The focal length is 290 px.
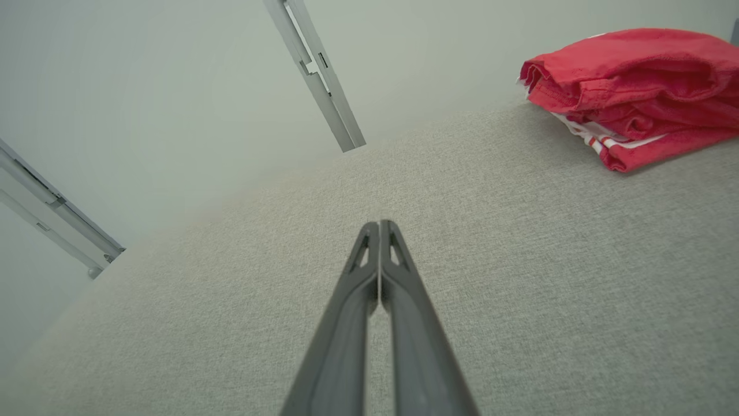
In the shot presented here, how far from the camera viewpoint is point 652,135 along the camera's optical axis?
0.709 feet

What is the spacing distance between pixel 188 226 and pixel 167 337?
0.27 metres

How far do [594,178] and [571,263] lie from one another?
0.09 metres

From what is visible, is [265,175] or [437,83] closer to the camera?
[437,83]

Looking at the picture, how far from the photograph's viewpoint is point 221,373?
0.23 meters

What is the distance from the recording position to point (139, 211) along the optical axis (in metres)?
1.01

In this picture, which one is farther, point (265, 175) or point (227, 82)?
point (265, 175)

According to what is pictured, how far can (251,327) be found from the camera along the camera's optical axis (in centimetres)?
24.9

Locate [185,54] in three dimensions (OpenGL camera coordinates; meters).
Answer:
(-0.464, 0.382, -0.702)

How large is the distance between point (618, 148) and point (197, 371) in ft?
1.27

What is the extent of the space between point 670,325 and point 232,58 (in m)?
0.87

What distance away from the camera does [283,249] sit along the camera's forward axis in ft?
1.02

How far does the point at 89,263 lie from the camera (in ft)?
3.33

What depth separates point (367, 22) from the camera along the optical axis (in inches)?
25.11

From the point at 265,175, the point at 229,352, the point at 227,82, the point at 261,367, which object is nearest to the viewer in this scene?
the point at 261,367

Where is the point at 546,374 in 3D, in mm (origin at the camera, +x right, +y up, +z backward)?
(94, -89, -148)

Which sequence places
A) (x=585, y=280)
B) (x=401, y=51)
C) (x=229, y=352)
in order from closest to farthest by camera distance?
1. (x=585, y=280)
2. (x=229, y=352)
3. (x=401, y=51)

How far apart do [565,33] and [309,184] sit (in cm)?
67.7

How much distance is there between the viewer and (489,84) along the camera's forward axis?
0.70 m

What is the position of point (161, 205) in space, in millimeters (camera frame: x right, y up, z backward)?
(-728, 2, -987)

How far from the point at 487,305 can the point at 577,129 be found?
0.19m

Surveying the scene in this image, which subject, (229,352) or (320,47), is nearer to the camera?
(229,352)

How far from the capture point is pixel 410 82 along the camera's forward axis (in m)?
0.71
